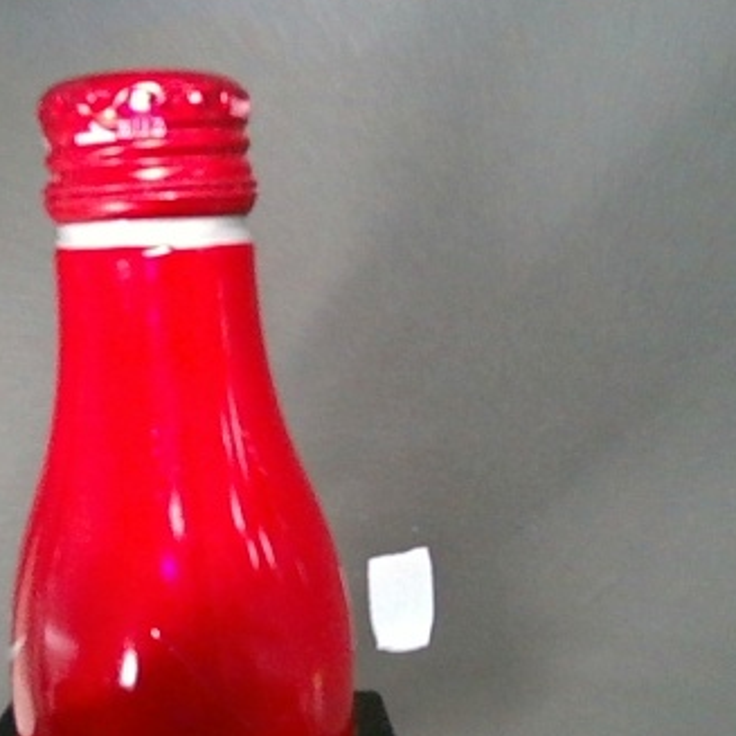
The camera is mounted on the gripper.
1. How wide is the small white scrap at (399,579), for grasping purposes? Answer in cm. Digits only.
1.8
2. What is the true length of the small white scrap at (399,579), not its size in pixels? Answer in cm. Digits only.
3.0
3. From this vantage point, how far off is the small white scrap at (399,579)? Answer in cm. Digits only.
24.7
